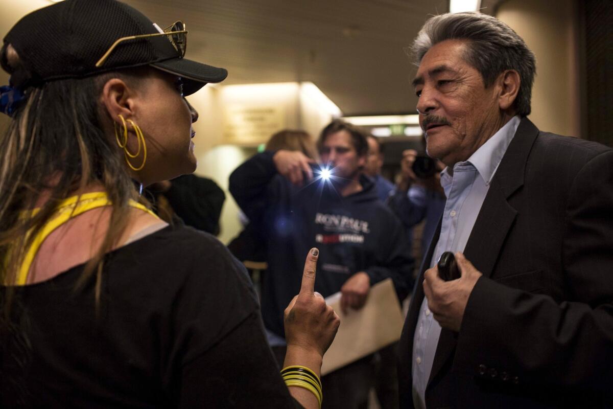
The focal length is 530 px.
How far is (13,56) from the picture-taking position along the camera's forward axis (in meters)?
0.75

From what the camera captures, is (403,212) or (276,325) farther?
(403,212)

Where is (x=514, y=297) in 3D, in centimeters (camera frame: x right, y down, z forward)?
(40, 18, 100)

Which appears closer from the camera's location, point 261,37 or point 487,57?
point 487,57

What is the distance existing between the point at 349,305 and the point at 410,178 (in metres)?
1.12

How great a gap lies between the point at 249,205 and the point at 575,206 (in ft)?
4.64

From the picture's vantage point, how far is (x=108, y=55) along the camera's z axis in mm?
724

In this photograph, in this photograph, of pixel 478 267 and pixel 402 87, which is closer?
pixel 478 267

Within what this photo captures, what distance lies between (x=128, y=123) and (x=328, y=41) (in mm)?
1425

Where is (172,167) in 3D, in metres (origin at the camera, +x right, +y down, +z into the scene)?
(-0.22, -0.06, 0.85)

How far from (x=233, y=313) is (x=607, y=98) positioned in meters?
1.70

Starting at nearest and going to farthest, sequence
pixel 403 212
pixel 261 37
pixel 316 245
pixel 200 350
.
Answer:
pixel 200 350 → pixel 261 37 → pixel 316 245 → pixel 403 212

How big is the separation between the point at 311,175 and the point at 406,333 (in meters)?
0.96

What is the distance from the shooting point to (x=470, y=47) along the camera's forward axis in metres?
1.32

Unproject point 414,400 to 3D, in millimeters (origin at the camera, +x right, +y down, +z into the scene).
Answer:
(262, 477, 1279)

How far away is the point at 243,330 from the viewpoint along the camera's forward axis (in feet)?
2.17

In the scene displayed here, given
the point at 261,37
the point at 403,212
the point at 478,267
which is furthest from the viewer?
the point at 403,212

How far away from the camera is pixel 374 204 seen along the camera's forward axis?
7.50 ft

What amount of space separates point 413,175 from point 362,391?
121 centimetres

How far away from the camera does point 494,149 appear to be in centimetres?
128

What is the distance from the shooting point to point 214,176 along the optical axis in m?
2.26

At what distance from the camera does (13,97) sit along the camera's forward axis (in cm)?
77

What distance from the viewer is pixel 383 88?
2.44 meters
